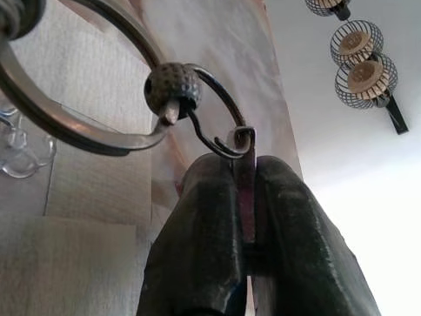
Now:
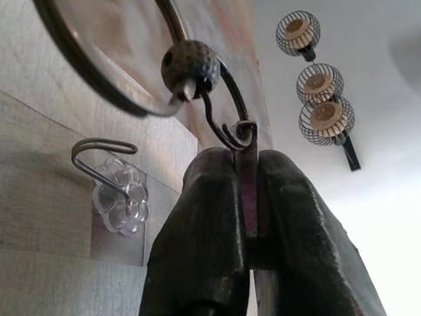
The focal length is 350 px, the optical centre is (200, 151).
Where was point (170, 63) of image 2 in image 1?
on the gripper
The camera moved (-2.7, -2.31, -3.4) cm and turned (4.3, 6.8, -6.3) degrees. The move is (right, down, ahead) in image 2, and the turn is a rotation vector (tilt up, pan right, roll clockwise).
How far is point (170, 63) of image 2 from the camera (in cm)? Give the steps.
Match in image 1: it moves with the camera, so can't triangulate
Depth ≈ 8.7 cm
